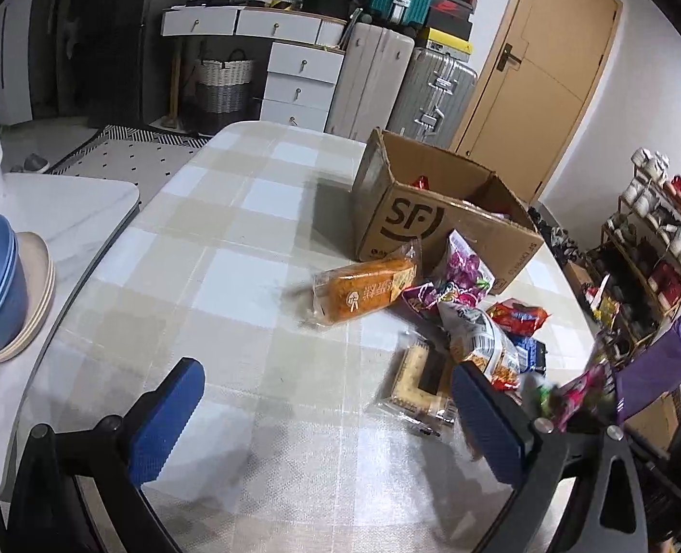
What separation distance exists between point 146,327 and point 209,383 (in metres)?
0.076

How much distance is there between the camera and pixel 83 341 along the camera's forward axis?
17.7cm

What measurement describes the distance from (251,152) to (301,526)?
51.1cm

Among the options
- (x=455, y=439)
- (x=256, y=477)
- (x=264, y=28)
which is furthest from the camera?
(x=264, y=28)

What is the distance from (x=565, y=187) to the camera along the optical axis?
6.833 ft

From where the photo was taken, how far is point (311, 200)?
15.71 inches

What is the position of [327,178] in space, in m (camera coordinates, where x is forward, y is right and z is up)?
(0.457, -0.020, 0.158)

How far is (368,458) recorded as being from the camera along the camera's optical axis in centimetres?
19.4

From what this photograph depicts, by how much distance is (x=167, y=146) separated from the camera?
53.38 inches

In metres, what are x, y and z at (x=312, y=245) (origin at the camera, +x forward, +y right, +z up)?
(0.336, -0.032, 0.035)

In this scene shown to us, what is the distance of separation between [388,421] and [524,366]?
0.164m

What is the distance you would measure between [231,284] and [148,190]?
1.162 m

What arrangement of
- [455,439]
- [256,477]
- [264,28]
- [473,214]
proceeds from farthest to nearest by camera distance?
[264,28] → [473,214] → [455,439] → [256,477]

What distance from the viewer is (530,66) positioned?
1.470 m

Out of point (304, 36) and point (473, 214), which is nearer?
point (473, 214)

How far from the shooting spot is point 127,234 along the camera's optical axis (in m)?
0.267

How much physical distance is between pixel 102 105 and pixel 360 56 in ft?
5.234

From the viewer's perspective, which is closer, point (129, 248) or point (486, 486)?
point (486, 486)

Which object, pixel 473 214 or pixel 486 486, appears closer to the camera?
pixel 486 486

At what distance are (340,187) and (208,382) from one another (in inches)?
13.50

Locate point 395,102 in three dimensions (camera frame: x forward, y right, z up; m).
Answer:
(1.404, 0.313, 0.952)

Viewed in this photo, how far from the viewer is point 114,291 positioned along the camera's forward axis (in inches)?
8.62

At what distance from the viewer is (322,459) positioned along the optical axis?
185 millimetres
